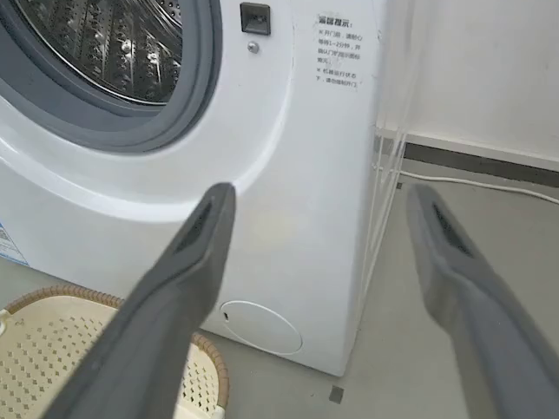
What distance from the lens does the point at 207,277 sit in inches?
3.43

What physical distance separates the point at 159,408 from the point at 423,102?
0.846m

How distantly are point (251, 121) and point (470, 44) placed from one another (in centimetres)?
55.3

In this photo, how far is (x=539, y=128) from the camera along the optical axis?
75.9cm

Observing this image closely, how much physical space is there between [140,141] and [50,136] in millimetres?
135

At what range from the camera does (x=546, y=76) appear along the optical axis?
696mm

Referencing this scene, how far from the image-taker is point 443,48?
0.737 m

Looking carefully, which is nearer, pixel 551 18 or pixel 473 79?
pixel 551 18

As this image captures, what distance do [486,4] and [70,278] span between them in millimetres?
804

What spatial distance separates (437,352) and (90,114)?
0.556 m

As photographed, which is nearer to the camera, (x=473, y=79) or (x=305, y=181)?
(x=305, y=181)

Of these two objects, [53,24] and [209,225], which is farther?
[53,24]

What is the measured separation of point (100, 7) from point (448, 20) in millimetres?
559

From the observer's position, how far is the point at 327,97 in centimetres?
29.6

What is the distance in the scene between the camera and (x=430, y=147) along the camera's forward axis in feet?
2.868

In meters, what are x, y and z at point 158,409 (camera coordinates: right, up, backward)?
(-0.018, -0.030, -0.069)

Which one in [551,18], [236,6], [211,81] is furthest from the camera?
[551,18]

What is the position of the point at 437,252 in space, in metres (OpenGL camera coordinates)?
(0.033, -0.009, -0.089)

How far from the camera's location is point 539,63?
2.252 ft

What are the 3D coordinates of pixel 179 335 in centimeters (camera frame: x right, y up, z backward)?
(-1.8, -2.2, -7.8)

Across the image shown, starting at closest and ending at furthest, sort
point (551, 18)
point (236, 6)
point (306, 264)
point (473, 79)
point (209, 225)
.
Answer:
point (209, 225) → point (236, 6) → point (306, 264) → point (551, 18) → point (473, 79)

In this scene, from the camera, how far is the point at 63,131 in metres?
0.475

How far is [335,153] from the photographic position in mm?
326
